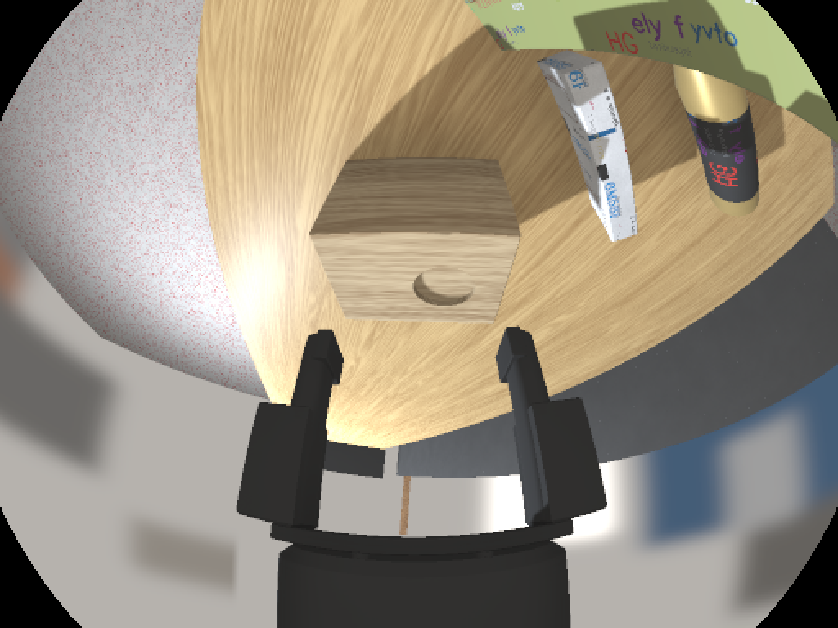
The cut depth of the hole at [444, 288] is 0.004 m.
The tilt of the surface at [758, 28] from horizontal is 74°.
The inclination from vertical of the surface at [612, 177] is 90°.
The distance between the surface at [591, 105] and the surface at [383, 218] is 0.107 m.
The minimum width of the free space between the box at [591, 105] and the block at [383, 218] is 0.048 m.
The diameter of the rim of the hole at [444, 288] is 0.033 m.
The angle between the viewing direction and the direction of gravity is 57°.
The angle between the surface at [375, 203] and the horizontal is 90°.
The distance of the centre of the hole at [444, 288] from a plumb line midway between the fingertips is 0.011 m.
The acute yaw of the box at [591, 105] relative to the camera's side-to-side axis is 54°.
